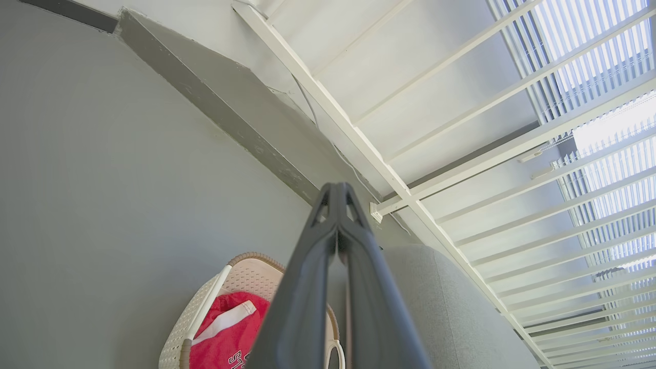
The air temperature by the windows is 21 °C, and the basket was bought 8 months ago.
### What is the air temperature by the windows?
21 °C

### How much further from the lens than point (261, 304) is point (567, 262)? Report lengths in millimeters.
561 millimetres

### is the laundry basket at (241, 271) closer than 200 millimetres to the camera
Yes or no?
No

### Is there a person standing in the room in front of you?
No, nobody is visible.

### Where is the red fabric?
In the pale basket

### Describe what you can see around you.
Your dark gripper points into a room with a grey floor, where a pale basket with red fabric in it sits near a grey upholstered piece. A white railing with slim bars runs along the right side. Beyond it are pale walls and bright windows covered by blinds.

